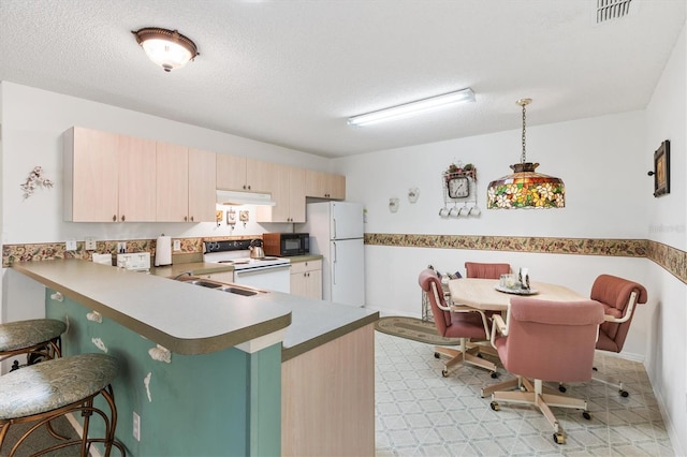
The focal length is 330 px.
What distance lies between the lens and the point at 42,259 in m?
2.89

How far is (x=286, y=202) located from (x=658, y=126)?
13.0ft

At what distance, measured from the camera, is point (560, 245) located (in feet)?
12.5

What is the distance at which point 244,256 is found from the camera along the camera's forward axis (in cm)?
451

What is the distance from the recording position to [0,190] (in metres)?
2.74

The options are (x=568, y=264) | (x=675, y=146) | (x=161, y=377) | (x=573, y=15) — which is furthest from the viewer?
(x=568, y=264)

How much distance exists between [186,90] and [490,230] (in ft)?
12.3

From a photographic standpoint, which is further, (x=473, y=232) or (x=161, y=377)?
(x=473, y=232)

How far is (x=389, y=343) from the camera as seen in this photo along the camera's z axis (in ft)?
12.6

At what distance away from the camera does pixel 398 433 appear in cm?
223

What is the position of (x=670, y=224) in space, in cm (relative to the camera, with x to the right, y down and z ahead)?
(237, -3, 241)

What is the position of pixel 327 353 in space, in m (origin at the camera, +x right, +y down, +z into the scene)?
(-0.07, 0.53, 1.39)

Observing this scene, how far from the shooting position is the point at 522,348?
2189mm

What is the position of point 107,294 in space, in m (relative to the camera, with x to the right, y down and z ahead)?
(-1.05, 0.30, 1.49)

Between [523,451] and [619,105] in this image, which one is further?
[619,105]

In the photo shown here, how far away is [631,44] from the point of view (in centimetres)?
215

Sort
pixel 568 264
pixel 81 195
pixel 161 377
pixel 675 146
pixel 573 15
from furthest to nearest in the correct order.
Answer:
pixel 568 264 → pixel 81 195 → pixel 675 146 → pixel 573 15 → pixel 161 377

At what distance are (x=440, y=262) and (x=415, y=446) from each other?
2.87m

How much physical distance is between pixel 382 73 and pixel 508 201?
1421 millimetres

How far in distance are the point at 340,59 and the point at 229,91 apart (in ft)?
3.69

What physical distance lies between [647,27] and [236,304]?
276 cm

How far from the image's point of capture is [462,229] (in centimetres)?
450
